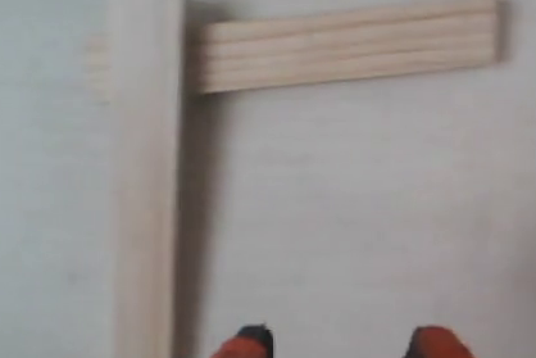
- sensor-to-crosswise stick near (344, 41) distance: 17 cm
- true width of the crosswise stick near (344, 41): 2 cm
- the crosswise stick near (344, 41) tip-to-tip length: 8 cm
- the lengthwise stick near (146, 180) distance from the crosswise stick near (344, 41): 6 cm
